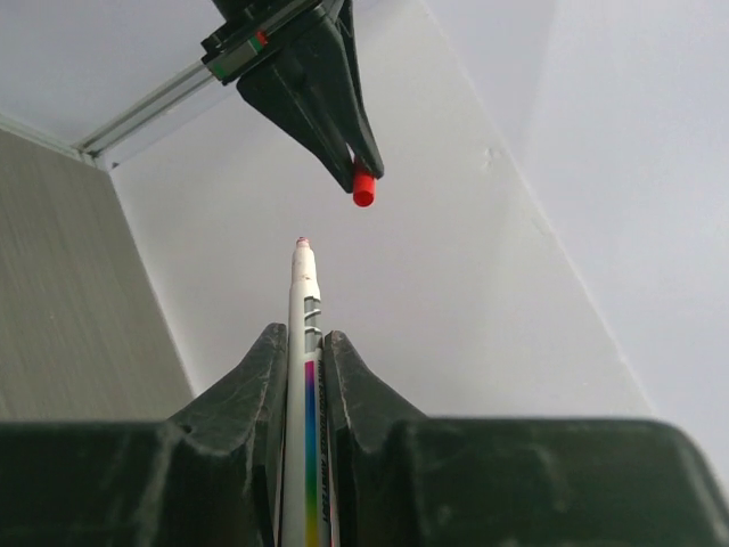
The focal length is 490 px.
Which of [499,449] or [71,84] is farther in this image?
[71,84]

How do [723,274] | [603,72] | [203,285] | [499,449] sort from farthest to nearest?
1. [203,285]
2. [603,72]
3. [723,274]
4. [499,449]

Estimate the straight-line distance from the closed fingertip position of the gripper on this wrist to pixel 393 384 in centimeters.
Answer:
59.8

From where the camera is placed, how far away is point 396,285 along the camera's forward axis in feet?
2.422

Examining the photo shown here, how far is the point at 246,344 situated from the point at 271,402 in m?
0.710

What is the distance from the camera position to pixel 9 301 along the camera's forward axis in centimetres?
49.7

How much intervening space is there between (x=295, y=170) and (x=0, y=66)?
42.5 cm

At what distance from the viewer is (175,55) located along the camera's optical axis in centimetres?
73.4

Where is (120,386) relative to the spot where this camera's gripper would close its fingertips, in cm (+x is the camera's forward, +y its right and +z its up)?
(45.3, -29.6, -12.6)

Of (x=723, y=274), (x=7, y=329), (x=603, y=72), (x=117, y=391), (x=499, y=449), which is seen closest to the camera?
(x=499, y=449)

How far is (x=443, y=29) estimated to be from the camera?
0.764m

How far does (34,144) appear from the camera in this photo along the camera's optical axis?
664mm

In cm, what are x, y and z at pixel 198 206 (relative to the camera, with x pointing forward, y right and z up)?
(81.7, -28.3, 11.4)

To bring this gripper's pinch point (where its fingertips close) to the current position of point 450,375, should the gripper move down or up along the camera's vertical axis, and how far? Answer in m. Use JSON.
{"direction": "down", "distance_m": 0.125}

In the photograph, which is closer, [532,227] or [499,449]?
[499,449]

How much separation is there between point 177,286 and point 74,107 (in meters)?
0.322

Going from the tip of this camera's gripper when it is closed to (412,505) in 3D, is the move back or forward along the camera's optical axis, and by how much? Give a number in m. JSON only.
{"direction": "back", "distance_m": 0.114}

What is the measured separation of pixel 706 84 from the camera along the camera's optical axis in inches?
27.06

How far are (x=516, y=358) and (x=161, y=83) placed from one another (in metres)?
0.687

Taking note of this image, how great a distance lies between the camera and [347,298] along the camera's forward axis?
0.751m

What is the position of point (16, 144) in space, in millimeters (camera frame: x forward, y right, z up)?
(629, -477, 178)

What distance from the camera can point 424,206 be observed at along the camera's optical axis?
74.2cm

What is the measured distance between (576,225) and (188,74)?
0.630 metres

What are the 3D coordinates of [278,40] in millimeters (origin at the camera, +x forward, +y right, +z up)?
(223, -40, 106)

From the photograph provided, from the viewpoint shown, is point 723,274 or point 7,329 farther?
point 723,274

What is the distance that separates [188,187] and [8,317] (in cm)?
39.7

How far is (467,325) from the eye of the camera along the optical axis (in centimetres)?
71.3
